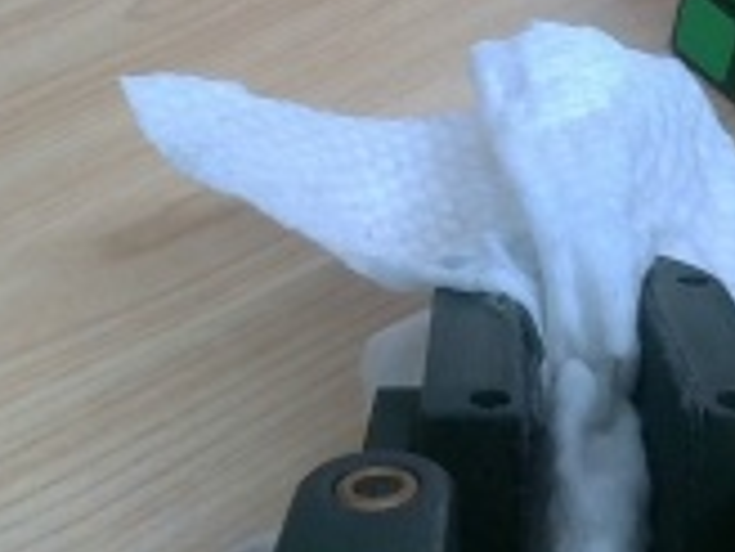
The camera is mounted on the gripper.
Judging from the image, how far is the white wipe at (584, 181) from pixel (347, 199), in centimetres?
2.9 centimetres
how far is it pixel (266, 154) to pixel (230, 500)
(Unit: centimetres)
5.3 centimetres
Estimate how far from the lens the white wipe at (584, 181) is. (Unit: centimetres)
10.0 centimetres
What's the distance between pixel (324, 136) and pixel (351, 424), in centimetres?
4.8 centimetres
